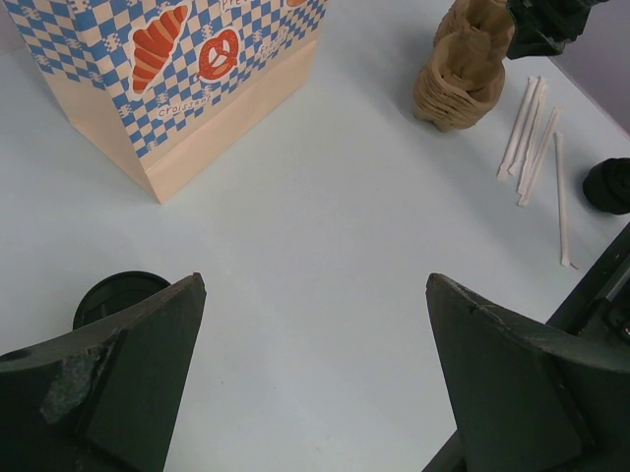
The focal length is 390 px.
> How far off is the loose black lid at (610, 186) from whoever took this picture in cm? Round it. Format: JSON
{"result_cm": 57}
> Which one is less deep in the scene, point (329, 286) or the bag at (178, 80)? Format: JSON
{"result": "bag at (178, 80)"}
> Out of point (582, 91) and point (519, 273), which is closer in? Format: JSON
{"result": "point (519, 273)"}
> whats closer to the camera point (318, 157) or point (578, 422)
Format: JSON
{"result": "point (578, 422)"}
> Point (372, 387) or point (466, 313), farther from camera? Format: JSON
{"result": "point (372, 387)"}
